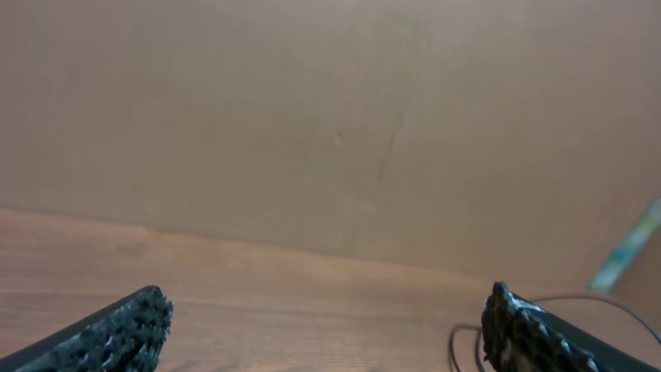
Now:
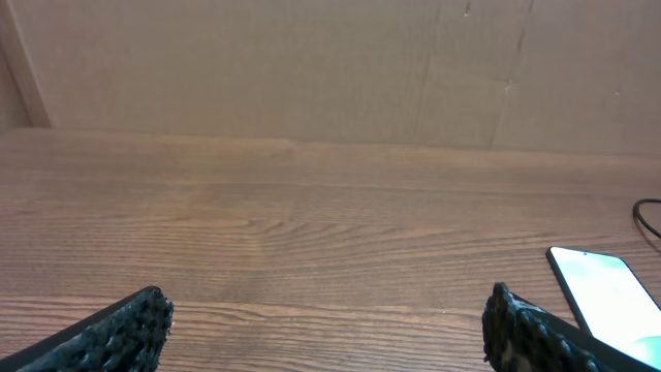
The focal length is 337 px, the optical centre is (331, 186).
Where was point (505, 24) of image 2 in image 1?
[369, 155]
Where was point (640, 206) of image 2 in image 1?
[456, 333]
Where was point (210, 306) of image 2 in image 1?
out of view
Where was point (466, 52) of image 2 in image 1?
[335, 171]
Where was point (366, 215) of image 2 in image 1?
[201, 346]
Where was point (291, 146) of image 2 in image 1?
[145, 237]
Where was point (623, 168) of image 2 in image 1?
[452, 287]
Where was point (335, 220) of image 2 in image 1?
[163, 354]
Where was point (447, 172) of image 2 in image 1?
[303, 285]
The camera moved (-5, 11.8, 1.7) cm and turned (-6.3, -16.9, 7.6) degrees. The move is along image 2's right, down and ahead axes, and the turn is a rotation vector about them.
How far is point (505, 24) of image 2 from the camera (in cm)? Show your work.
Match in image 1: (369, 155)
Lens distortion: small
Without the rotation = (369, 155) rotated by (6.3, 16.9, -7.6) degrees = (470, 101)
Disparity in y = 101 - 24 = 77 px
Pixels from centre = 101 - 186 = -85 px
Depth = (focal length · move down - pixels from centre · move ahead) / disparity = (337 · 11.8 - (-85) · 1.7) / 77 = (3976.6 - (-144.5)) / 77 = 4121.1 / 77 = 53.5 cm
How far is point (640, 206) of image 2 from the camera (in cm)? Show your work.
Match in image 1: (456, 333)
Lens distortion: small
Without the rotation = (456, 333) rotated by (6.3, 16.9, -7.6) degrees = (598, 286)
Disparity in y = 286 - 206 = 80 px
Pixels from centre = 286 - 186 = 100 px
Depth = (focal length · move down - pixels from centre · move ahead) / disparity = (337 · 11.8 - 100 · 1.7) / 80 = (3976.6 - 170) / 80 = 3806.6 / 80 = 47.6 cm
